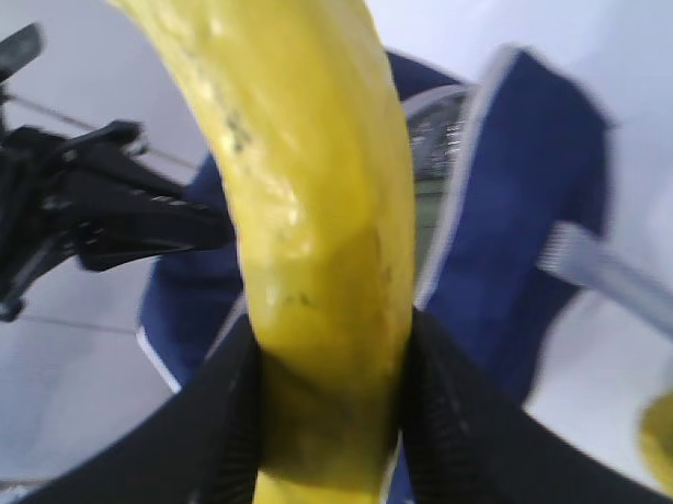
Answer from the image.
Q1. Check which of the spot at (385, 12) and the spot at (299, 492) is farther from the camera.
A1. spot at (385, 12)

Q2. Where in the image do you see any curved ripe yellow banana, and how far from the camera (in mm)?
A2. (303, 210), 82 mm

